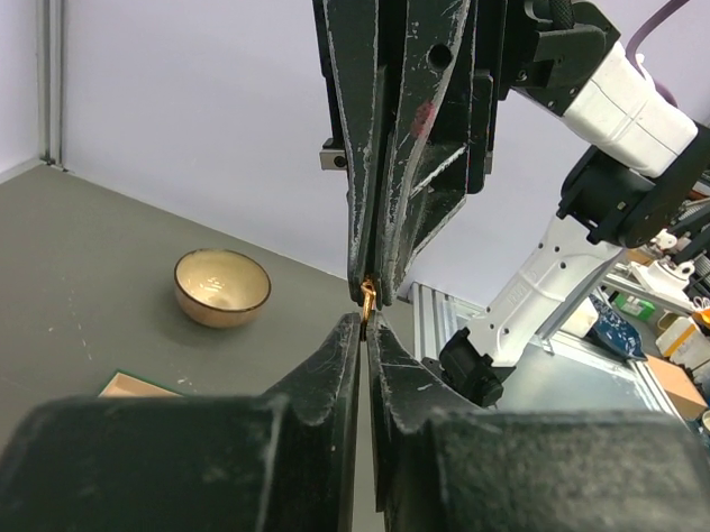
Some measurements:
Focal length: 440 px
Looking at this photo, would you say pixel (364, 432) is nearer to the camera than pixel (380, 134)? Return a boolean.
True
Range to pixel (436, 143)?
17.7 cm.
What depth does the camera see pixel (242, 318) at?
58.5 cm.
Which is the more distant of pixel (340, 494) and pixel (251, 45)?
Pixel (251, 45).
